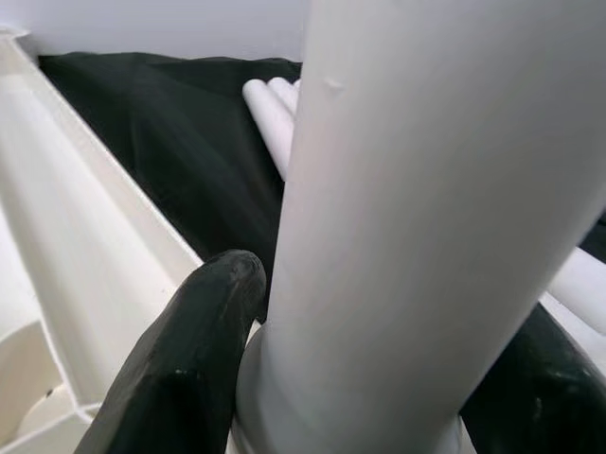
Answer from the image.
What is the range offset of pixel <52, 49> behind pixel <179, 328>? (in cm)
35.7
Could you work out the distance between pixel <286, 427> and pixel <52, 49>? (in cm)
49.5
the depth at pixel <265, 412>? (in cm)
6.6
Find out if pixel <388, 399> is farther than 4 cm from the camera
Yes
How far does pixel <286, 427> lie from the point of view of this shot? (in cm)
6.4
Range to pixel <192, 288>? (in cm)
6.9
